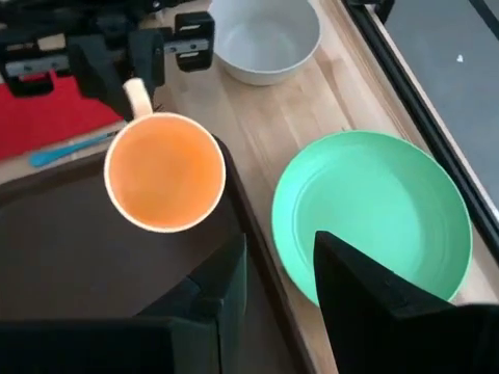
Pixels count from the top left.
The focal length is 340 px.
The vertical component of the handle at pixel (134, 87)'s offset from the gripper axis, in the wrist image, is four centimetres up.
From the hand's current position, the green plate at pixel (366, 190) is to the right.
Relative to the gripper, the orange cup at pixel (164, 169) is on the left.
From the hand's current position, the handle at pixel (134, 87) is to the left.
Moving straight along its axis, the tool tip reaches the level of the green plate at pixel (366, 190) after thirty-four centimetres.
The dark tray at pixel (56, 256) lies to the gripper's left.
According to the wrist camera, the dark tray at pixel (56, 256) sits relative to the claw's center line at eighteen centimetres down.
